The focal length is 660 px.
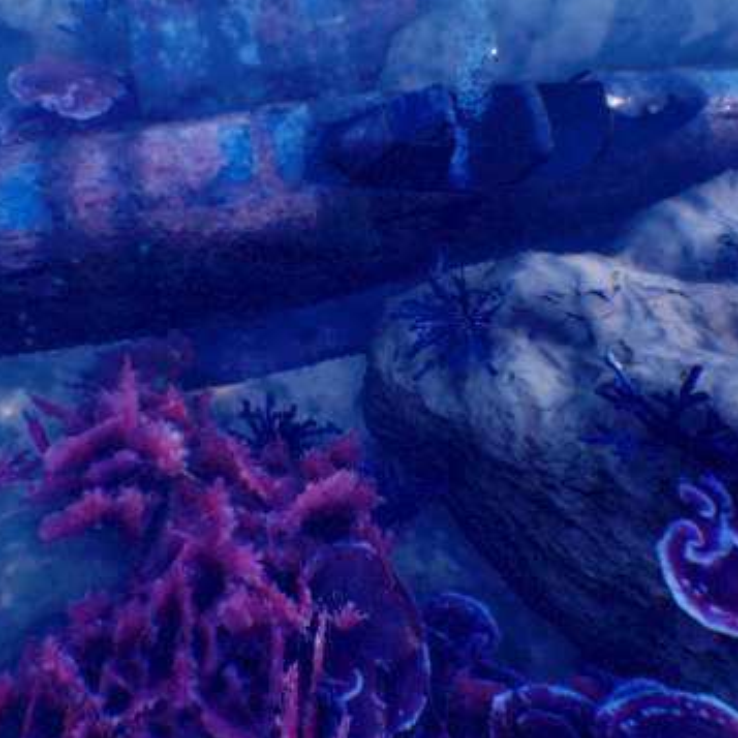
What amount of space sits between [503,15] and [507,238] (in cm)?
211

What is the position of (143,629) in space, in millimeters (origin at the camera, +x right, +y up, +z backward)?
(-1111, -1246, -3466)

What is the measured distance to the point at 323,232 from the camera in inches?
163

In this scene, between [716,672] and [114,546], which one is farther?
[114,546]

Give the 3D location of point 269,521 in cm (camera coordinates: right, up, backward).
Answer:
(-56, -82, -384)

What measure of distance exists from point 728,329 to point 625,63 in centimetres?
241

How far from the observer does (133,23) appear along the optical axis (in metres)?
5.13

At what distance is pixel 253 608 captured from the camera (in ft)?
11.4

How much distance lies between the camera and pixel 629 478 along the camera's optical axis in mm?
3397

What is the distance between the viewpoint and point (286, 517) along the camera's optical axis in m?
3.94

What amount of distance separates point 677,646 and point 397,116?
10.5 feet

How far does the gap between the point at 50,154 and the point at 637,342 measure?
3.70 metres

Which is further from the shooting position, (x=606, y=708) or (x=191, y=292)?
(x=191, y=292)

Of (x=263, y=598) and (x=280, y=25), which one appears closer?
(x=263, y=598)

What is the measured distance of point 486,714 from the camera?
11.6 feet

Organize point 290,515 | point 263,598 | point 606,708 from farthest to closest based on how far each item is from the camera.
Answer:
point 290,515 > point 263,598 > point 606,708

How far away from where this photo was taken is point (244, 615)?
3.47m

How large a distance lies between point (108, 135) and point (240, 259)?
3.97 ft

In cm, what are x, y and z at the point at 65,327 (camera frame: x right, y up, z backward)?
(-199, 29, -428)

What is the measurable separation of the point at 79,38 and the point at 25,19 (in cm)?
87

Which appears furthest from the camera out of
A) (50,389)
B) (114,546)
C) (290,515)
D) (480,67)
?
(480,67)

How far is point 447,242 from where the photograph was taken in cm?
448

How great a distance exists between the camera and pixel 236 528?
12.7 ft
